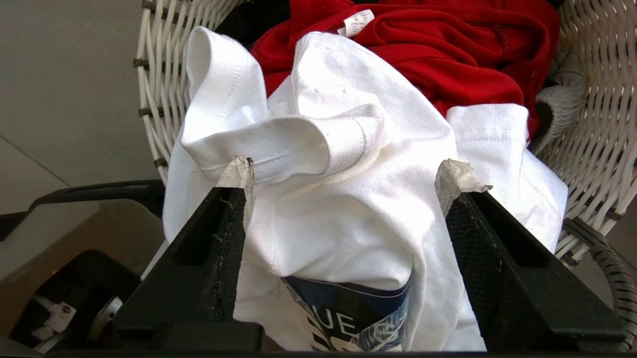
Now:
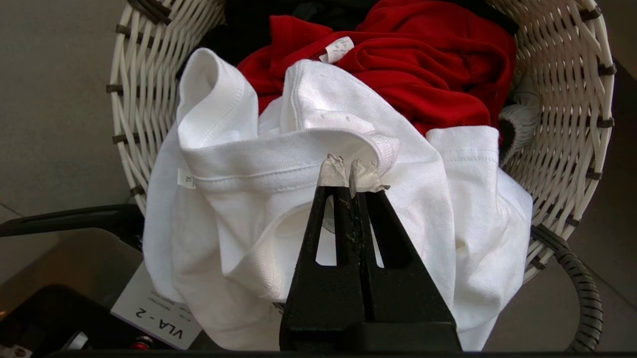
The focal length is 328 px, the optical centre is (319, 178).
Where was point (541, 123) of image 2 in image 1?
[586, 106]
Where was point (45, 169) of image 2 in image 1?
[93, 146]
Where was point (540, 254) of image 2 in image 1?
[573, 250]
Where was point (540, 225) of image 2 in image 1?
[575, 218]
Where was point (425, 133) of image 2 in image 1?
[445, 111]
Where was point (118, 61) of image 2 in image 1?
[144, 36]
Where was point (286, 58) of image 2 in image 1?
[303, 32]
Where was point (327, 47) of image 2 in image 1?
[346, 20]
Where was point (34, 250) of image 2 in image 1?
[77, 216]
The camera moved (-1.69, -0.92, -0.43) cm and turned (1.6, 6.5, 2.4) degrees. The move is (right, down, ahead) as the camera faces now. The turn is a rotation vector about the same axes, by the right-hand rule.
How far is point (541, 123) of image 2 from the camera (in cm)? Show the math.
Same point in image 1: (586, 106)
Lens distortion: small
With the camera's turn undone = (586, 106) rotated by (-1.6, -6.5, -2.4) degrees = (525, 111)
Parallax in x = 525 - 541 = -16 px
Pixels from centre = 525 - 319 = 206 px
Depth = (focal length * move right - pixels from centre * move ahead) / parallax = (328 * (-1.69) - 206 * (-0.43)) / (-16) = (-554.32 - (-88.58)) / (-16) = -465.74 / (-16) = 29.1 cm
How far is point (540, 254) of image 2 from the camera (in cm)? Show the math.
Same point in image 1: (573, 250)
Lens distortion: small
With the camera's turn undone = (573, 250) rotated by (-1.6, -6.5, -2.4) degrees = (522, 245)
Parallax in x = 522 - 540 = -18 px
Pixels from centre = 522 - 319 = 203 px
Depth = (focal length * move right - pixels from centre * move ahead) / parallax = (328 * (-1.69) - 203 * (-0.43)) / (-18) = (-554.32 - (-87.29)) / (-18) = -467.03 / (-18) = 25.9 cm
